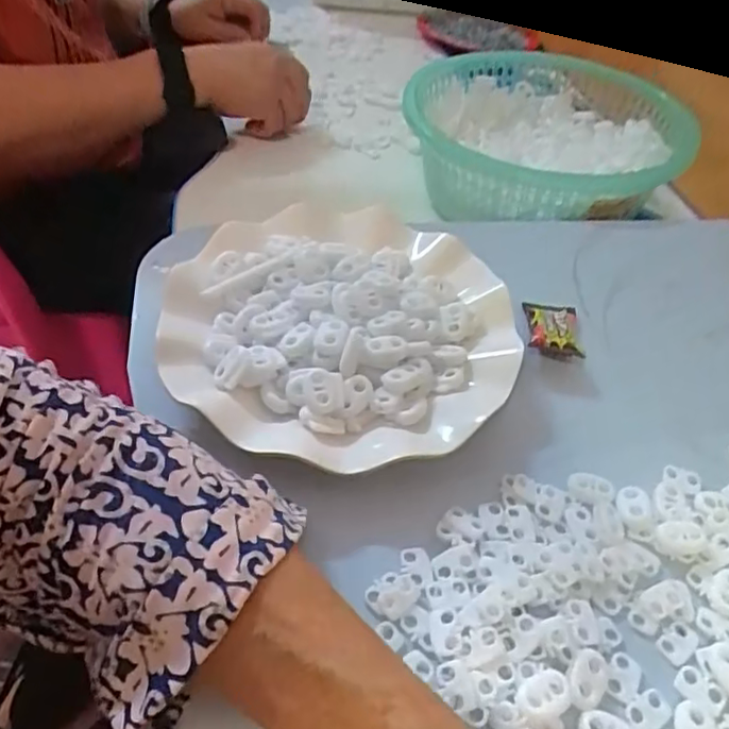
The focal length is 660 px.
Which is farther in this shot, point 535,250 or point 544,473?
point 535,250

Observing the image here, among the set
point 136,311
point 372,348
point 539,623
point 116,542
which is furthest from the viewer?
point 136,311

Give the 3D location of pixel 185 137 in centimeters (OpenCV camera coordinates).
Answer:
(-18.0, -22.8, 66.1)

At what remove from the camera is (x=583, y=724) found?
0.241 m

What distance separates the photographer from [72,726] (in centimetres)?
87.4

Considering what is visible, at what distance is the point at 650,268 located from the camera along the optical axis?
1.388 ft

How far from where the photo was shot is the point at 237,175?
25.62 inches

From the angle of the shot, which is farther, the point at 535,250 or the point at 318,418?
the point at 535,250

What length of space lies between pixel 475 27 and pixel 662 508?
2.374 feet

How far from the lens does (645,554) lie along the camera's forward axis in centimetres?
29.3

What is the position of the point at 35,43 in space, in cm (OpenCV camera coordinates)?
(-31.5, -30.8, 63.2)

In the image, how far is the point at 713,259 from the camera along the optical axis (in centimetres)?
44.1

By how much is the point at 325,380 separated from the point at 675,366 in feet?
0.702

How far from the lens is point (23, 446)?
232 mm

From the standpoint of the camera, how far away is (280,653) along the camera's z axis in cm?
20.9

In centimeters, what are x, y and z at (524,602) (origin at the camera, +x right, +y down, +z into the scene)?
(6.5, 9.7, 26.8)

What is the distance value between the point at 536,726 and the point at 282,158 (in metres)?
0.564

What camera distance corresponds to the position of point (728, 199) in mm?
651

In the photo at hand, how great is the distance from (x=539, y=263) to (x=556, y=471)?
17.4 cm

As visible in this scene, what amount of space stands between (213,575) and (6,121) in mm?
561

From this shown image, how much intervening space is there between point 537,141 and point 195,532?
517 mm

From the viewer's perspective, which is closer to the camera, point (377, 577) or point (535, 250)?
point (377, 577)

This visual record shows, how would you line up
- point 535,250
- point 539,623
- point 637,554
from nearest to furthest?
point 539,623, point 637,554, point 535,250
